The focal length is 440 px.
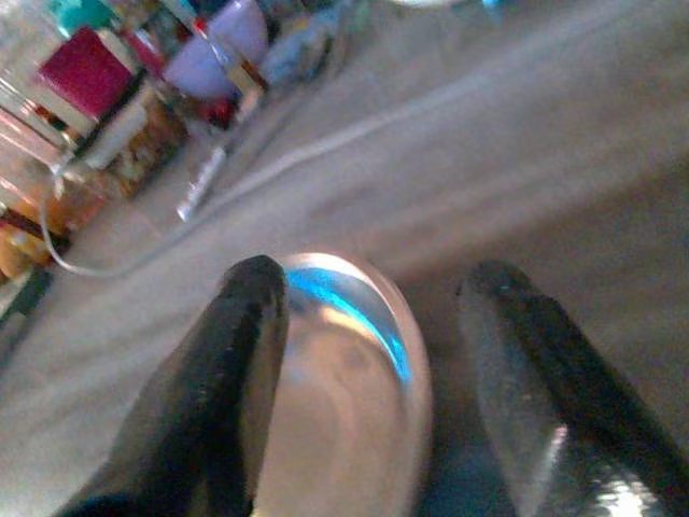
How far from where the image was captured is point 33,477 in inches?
9.56

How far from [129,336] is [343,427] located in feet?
0.625

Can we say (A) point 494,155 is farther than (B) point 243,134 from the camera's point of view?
No

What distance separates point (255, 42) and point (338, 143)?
0.776 feet

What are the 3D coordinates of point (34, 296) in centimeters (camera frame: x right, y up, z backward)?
(-34.0, -5.0, -48.3)

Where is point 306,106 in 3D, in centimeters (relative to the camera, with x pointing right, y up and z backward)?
(-2.6, 11.0, -33.0)

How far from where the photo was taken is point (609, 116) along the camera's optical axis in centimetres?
15.3

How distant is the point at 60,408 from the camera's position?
10.78 inches

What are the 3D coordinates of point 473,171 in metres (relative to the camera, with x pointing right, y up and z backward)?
(0.054, 0.033, -0.179)

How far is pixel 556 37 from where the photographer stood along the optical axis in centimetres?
19.7

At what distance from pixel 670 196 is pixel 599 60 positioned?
79mm

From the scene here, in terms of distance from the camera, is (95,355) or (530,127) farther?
(95,355)

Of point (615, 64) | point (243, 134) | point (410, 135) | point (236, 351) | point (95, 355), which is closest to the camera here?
point (236, 351)

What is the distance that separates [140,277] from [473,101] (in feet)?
0.863

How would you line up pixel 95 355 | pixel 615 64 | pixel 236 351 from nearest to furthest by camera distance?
pixel 236 351 < pixel 615 64 < pixel 95 355

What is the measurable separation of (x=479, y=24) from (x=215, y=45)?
266 millimetres

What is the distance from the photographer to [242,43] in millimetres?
424

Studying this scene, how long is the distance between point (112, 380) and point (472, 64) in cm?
26.9

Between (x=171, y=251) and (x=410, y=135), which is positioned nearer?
(x=410, y=135)

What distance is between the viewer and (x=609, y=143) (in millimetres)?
146

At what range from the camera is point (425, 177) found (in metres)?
0.195

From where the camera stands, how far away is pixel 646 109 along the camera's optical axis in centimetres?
14.5

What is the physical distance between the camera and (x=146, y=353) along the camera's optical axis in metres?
0.250
